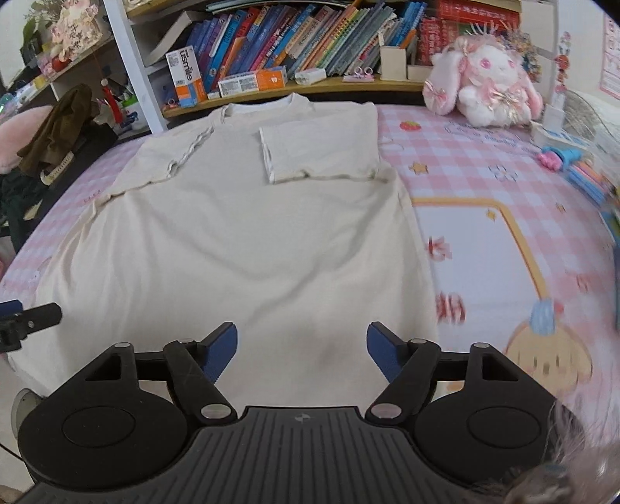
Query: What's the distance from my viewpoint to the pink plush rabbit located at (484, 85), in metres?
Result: Its depth is about 0.346 metres.
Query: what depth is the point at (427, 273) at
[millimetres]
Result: Depth: 218 millimetres.
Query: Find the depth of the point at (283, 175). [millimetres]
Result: 337 millimetres, roughly.
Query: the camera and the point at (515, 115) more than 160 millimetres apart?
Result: yes
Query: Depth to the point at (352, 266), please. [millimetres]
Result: 236 millimetres.
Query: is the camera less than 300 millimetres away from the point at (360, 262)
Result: yes
